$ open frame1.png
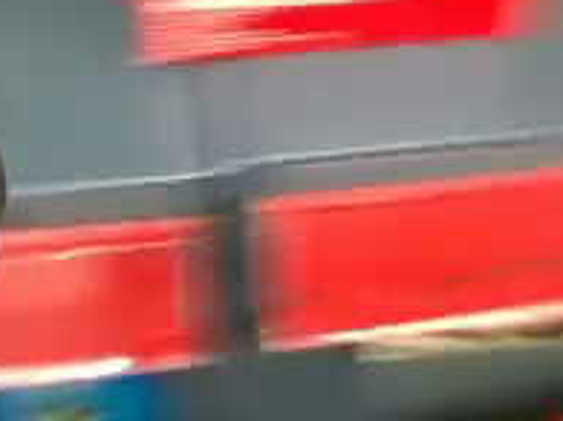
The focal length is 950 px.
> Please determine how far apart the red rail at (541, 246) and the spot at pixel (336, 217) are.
~5.5 cm.
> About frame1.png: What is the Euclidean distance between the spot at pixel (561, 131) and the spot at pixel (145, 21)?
~10.9 cm.
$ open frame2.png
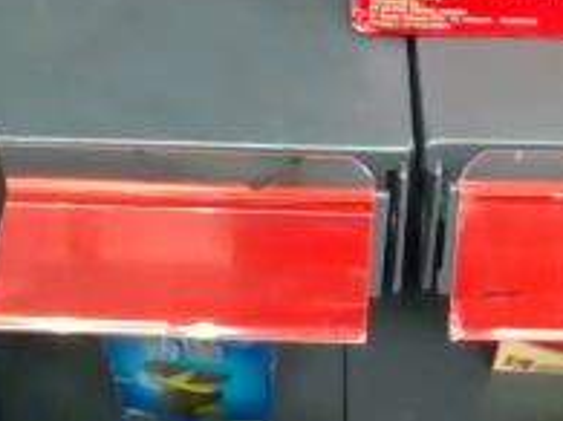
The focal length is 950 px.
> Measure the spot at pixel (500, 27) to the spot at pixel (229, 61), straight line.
~6.9 cm.
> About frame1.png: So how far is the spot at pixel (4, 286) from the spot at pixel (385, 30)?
~11.7 cm.
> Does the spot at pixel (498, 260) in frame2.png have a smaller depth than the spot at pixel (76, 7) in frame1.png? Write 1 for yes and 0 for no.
1
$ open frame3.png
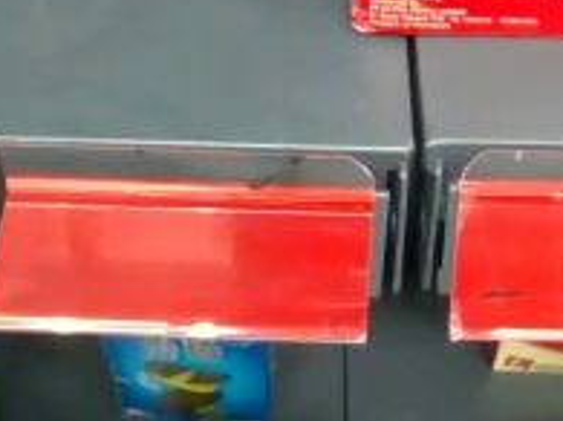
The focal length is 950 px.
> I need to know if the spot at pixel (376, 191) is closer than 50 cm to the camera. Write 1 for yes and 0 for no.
1
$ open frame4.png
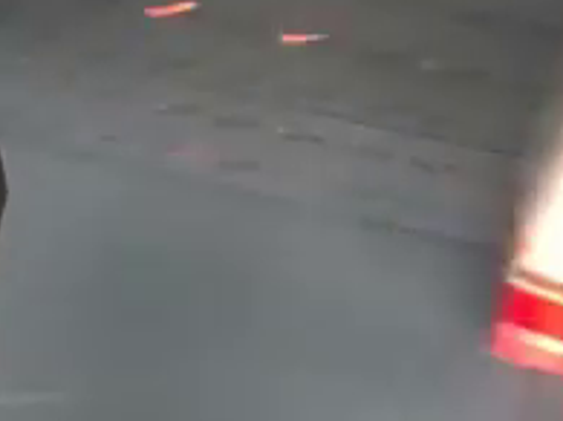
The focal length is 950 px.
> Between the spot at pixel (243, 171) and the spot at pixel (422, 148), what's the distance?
~8.2 cm.
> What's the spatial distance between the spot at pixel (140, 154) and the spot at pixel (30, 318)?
~9.2 cm.
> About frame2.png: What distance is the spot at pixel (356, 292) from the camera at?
~22.6 cm.
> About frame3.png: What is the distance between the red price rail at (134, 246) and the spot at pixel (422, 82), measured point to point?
~8.0 cm.
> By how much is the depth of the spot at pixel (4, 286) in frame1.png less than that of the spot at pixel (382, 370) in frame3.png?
40.9 cm.
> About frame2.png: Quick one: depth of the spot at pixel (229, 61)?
~23.8 cm.
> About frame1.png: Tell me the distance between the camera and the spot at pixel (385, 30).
~25.0 cm.
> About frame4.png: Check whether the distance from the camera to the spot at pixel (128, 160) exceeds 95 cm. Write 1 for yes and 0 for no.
0
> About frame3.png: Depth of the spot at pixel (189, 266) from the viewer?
~22.4 cm.
